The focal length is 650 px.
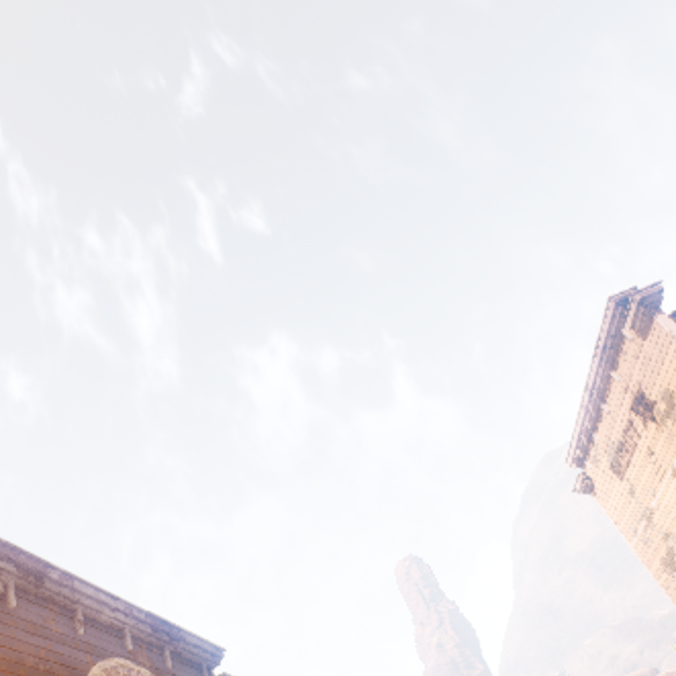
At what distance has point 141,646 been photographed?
13.6 m

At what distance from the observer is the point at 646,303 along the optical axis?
1834cm

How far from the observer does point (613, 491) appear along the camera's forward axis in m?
23.8

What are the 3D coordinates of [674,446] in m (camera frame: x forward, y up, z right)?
(19.42, -3.36, 9.74)

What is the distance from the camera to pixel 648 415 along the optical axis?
796 inches

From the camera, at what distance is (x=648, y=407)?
20.1m

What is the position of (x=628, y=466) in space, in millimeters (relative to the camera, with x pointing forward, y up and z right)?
(22335, -4580, 9732)

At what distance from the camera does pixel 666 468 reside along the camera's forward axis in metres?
20.2

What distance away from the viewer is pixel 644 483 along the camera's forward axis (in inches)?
852

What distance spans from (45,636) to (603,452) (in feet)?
64.2

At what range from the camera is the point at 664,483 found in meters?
20.5

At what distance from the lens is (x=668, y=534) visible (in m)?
21.2

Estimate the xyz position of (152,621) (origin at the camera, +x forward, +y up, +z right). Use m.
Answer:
(14.01, -6.64, -4.33)
